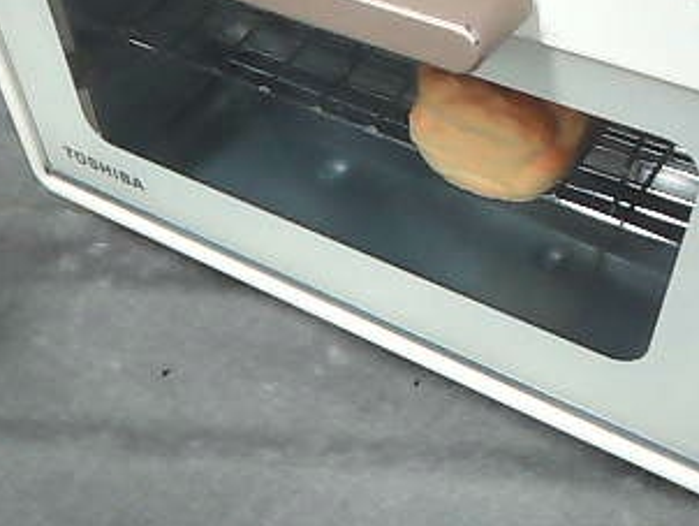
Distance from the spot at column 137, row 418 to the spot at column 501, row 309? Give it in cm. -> I'd say 14.6 centimetres.
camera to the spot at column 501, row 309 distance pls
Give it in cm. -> It's 34.3 centimetres away.
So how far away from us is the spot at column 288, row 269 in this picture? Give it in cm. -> It's 40.5 centimetres away.
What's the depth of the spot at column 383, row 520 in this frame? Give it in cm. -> Roughly 36.1 centimetres from the viewpoint.
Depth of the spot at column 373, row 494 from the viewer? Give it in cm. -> That's 36.8 centimetres.
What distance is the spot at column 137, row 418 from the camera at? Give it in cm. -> That's 39.2 centimetres.
